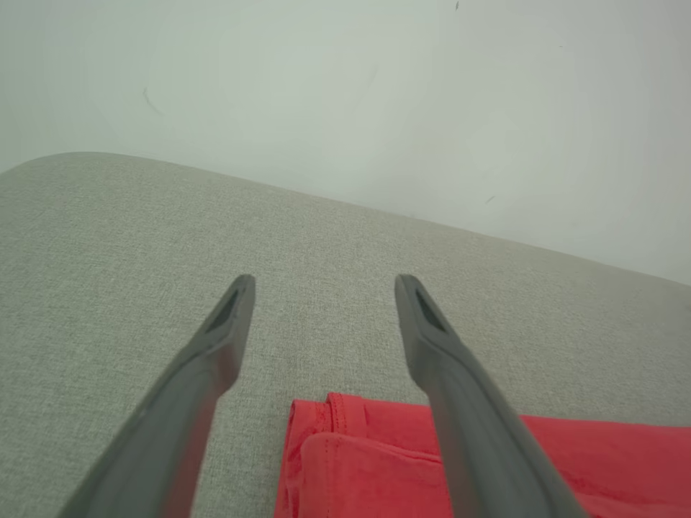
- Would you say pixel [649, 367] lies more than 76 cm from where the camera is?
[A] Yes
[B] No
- [B] No
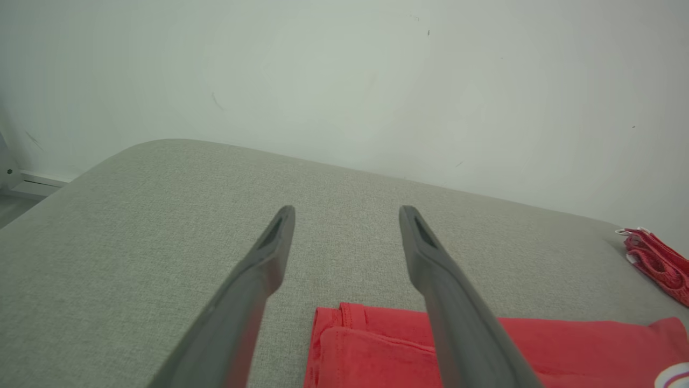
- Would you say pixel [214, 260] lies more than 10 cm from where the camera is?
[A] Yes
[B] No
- [A] Yes
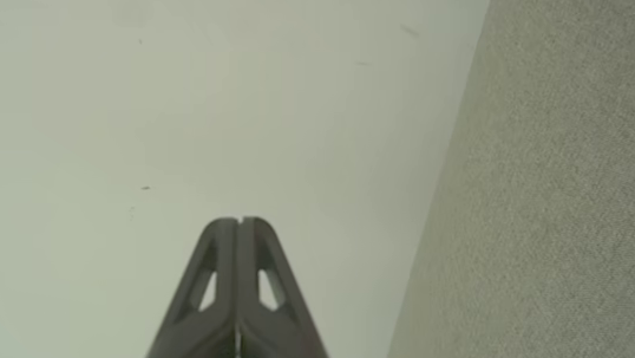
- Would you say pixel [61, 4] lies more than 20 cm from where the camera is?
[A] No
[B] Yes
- [B] Yes
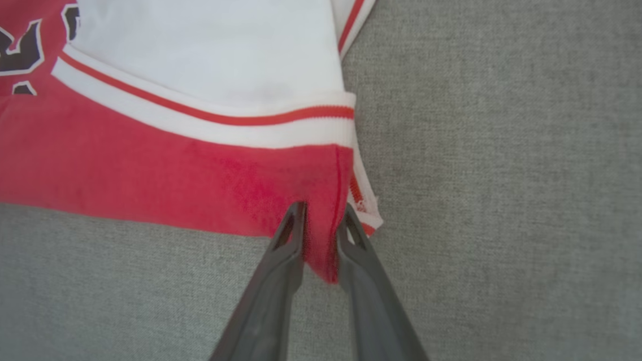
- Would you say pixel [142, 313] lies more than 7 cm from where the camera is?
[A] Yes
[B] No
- [A] Yes
